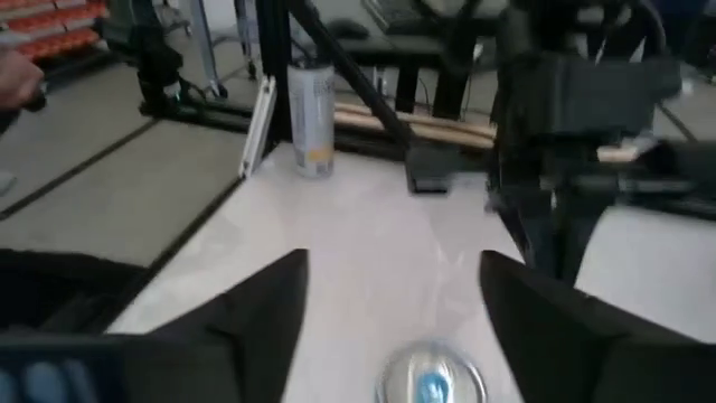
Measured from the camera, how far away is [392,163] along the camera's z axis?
1.894ft

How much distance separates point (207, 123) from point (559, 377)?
68.4 centimetres

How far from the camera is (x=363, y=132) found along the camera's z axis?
62.4cm

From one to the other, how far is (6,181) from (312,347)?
239.7 centimetres

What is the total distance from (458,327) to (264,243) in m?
0.233

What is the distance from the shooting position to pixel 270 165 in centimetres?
56.1

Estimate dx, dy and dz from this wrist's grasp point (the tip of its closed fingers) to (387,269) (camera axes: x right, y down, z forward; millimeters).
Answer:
(17, 54, 296)

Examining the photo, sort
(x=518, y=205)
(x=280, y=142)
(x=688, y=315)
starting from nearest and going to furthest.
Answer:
(x=518, y=205), (x=688, y=315), (x=280, y=142)

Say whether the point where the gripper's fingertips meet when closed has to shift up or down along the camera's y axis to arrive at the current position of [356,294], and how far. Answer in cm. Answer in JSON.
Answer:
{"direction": "down", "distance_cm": 7.5}

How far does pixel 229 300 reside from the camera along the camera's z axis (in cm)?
7.1

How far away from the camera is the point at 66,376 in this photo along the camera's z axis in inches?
1.34

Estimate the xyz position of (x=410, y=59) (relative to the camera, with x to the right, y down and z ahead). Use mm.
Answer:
(120, -368, 924)

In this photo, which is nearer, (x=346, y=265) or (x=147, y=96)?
(x=346, y=265)

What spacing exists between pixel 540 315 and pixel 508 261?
0.067ft

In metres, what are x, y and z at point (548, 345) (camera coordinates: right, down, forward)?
(0.038, 0.029, 0.073)

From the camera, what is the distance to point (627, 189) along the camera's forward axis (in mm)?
208

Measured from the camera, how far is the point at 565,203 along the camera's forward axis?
0.212m

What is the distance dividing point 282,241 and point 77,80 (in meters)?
3.752

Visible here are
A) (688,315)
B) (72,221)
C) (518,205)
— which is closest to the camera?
(518,205)

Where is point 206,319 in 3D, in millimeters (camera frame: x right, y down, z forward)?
(-27, 20, 63)

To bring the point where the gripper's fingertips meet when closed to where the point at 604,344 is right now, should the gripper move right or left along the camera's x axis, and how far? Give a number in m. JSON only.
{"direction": "right", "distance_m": 0.029}

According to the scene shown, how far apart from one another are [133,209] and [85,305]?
1.670m

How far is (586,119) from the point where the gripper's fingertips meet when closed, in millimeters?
147

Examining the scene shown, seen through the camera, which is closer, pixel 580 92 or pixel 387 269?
pixel 580 92

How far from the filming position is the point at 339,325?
346mm

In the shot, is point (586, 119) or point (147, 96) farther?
point (147, 96)

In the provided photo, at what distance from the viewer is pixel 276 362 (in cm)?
7.9
